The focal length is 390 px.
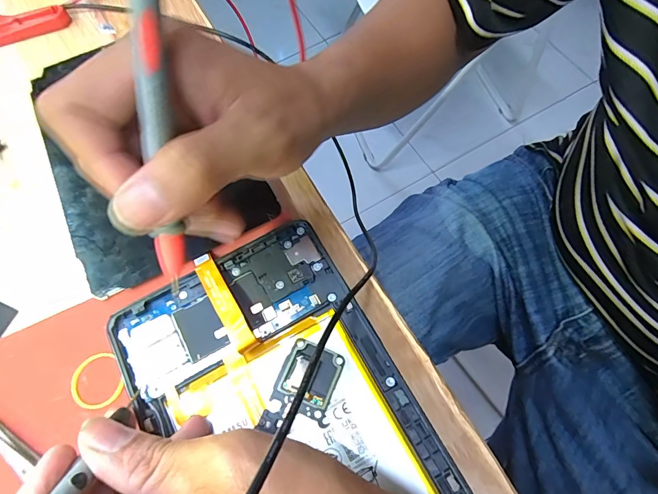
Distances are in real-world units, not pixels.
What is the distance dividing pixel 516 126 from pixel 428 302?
1.03 meters

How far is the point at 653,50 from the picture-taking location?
0.21 m

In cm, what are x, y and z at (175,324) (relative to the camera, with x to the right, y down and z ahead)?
(-8.3, 4.2, 20.9)

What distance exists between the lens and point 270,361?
0.659 feet

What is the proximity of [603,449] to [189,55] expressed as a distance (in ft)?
1.34

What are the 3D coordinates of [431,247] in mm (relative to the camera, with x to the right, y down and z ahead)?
(95, 1, 361)

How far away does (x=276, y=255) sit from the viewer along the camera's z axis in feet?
0.73

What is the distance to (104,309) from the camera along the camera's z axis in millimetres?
217

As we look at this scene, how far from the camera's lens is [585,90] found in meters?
1.18

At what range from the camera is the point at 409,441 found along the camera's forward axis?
0.19 m

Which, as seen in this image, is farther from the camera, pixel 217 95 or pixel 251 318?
pixel 251 318

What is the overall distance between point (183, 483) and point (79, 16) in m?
0.36

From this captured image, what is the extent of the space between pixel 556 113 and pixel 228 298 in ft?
4.23

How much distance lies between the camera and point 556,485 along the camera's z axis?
335 mm

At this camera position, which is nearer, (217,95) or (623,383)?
(217,95)

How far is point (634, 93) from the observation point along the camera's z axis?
9.08 inches

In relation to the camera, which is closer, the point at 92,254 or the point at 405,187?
the point at 92,254

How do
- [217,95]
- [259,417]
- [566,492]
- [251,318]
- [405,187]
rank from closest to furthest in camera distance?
[217,95]
[259,417]
[251,318]
[566,492]
[405,187]

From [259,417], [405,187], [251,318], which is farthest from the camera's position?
[405,187]

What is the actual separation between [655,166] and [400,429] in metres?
0.22

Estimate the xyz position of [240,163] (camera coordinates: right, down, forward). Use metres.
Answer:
(-0.032, -0.030, 0.139)

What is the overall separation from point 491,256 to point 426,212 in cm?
7.4

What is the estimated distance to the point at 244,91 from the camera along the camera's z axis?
0.15 m
